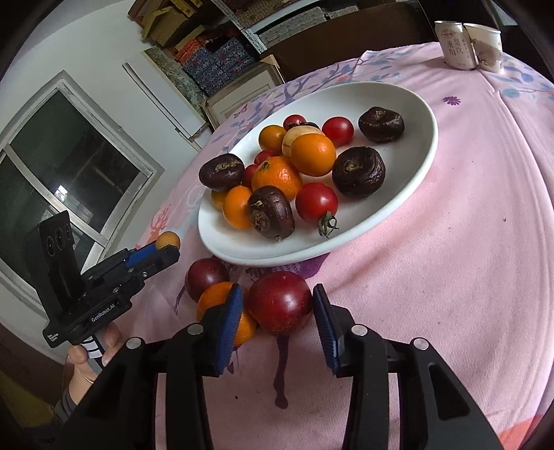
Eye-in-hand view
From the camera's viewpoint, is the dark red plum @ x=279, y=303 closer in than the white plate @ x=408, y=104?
yes

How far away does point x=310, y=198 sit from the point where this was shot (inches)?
5.5 inches from the camera.

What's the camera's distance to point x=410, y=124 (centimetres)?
Somewhere near 14.0 centimetres.

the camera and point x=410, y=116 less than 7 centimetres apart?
no

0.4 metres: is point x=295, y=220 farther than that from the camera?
no

